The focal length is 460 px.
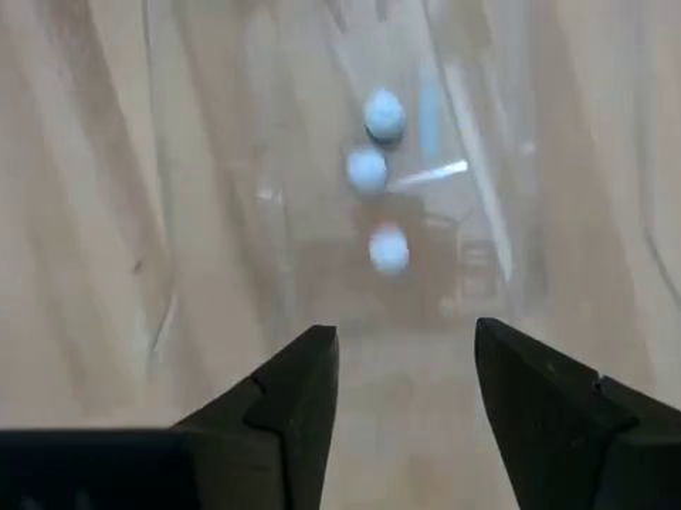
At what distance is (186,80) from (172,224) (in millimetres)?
78

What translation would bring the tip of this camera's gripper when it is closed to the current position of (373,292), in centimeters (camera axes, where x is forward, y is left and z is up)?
(13.5, -0.2, -0.1)

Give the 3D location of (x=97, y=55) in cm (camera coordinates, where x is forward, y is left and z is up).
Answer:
(25.2, 13.1, 10.7)

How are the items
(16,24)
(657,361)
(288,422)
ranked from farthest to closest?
(16,24) → (657,361) → (288,422)

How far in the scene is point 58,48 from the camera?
0.254 meters

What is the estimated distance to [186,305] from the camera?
0.845ft

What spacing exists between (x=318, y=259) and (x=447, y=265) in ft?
0.224

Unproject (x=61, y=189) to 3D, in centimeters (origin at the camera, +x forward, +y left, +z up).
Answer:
(26.1, 15.5, 3.7)

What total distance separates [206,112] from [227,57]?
0.031 m

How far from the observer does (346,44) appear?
0.235m

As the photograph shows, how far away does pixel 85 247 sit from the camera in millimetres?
262

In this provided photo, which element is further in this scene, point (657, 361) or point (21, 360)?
point (21, 360)

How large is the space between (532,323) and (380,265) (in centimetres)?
8.5

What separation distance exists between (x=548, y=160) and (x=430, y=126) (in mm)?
62

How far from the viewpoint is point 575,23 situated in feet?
0.720

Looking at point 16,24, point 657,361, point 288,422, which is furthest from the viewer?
point 16,24

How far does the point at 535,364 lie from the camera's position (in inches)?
3.03

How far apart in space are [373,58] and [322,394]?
198 millimetres

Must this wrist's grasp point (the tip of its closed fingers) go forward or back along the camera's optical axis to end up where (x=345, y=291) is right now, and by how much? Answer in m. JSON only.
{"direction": "forward", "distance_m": 0.137}

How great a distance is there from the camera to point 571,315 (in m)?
0.233

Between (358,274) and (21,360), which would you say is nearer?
(358,274)

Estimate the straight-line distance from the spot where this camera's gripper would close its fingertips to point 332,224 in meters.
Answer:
0.141

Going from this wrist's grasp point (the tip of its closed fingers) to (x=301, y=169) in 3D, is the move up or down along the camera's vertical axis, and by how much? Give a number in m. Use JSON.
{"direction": "up", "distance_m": 0.064}

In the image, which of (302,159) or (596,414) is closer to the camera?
(596,414)

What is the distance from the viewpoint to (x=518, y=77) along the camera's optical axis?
225mm

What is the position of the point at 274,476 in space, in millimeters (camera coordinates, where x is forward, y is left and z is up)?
(54, 8, -26)

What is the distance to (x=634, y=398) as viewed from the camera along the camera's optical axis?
0.214 ft
